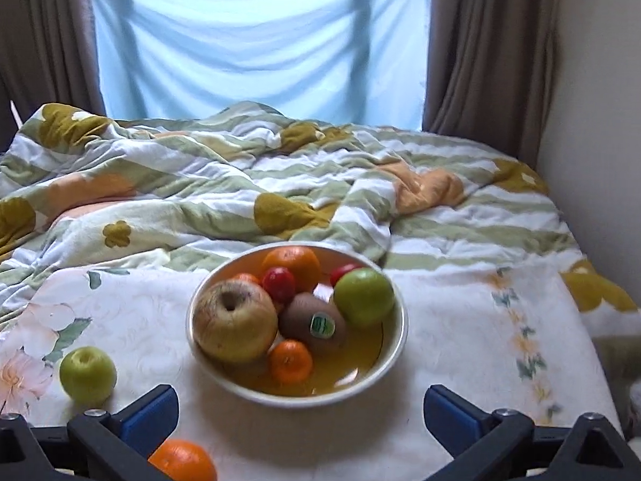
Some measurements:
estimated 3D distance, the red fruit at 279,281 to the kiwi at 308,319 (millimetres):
43
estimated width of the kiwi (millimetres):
40
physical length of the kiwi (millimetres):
57
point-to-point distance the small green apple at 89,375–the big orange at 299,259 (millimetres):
219
